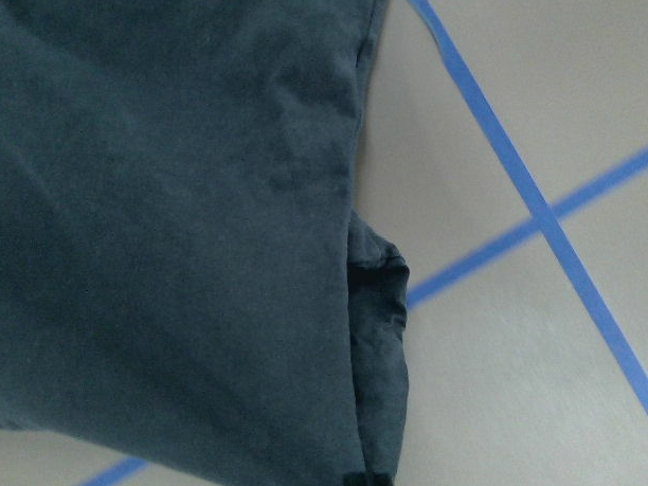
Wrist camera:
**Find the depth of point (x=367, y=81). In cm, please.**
25.6

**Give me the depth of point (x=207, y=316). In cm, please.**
22.8

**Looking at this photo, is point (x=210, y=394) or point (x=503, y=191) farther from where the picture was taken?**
point (x=503, y=191)

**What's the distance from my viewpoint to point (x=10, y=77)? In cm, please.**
23.9

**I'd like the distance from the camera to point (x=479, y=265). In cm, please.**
26.2

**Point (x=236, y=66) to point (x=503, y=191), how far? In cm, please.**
15.3

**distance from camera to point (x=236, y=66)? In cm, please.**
24.6

